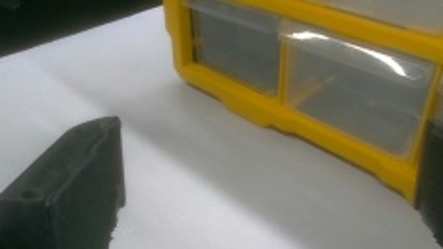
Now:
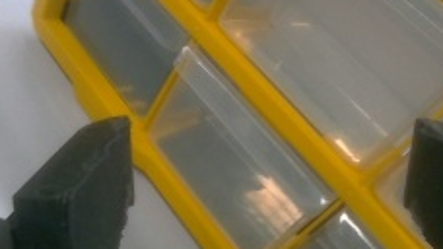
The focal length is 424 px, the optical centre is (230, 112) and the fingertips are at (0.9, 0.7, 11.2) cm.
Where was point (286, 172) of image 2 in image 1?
[394, 68]
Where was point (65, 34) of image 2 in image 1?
[201, 69]
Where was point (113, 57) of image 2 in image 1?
[239, 66]
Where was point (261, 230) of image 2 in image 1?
[401, 128]
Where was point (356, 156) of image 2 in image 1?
[434, 28]
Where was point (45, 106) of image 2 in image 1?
[209, 120]
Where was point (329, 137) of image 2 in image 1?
[408, 26]
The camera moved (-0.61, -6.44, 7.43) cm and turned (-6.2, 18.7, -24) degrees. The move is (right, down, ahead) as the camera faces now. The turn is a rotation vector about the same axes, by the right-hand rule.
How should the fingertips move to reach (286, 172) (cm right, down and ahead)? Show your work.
In image 1: (394, 68)
Lens distortion: small
Without the rotation = (394, 68) rotated by (6.2, -18.7, 24) degrees = (265, 66)
Shift in y = 66 - 172 = -106 px
Pixels from centre = 66 - 112 = -46 px
Depth = (focal length * move down - pixels from centre * move ahead) / shift = (424 * (-6.44) - (-46) * 7.43) / (-106) = (-2730.56 - (-341.78)) / (-106) = -2388.78 / (-106) = 22.5 cm
Right of the camera = (x - centre x) * depth / focal length = (286 - 230) * 22.5 / 424 = 3.0 cm
Down from the camera = (y - centre y) * depth / focal length = (172 - 112) * 22.5 / 424 = 3.2 cm
From the fingertips = (right, down, depth) - fingertips = (3.0, 3.2, 22.5) - (0.9, 0.7, 11.2) = (2.1, 2.5, 11.3) cm
Between the fingers? no
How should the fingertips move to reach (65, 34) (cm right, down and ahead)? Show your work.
In image 1: (201, 69)
Lens distortion: small
Without the rotation = (201, 69) rotated by (6.2, -18.7, 24) degrees = (89, -21)
Shift in y = -21 - 34 = -55 px
Pixels from centre = -21 - 112 = -133 px
Depth = (focal length * move down - pixels from centre * move ahead) / shift = (424 * (-6.44) - (-133) * 7.43) / (-55) = (-2730.56 - (-988.19)) / (-55) = -1742.37 / (-55) = 31.7 cm
Right of the camera = (x - centre x) * depth / focal length = (65 - 230) * 31.7 / 424 = -12.3 cm
Down from the camera = (y - centre y) * depth / focal length = (34 - 112) * 31.7 / 424 = -5.8 cm
From the fingertips = (right, down, depth) - fingertips = (-12.3, -5.8, 31.7) - (0.9, 0.7, 11.2) = (-13.2, -6.5, 20.5) cm
Between the fingers? no
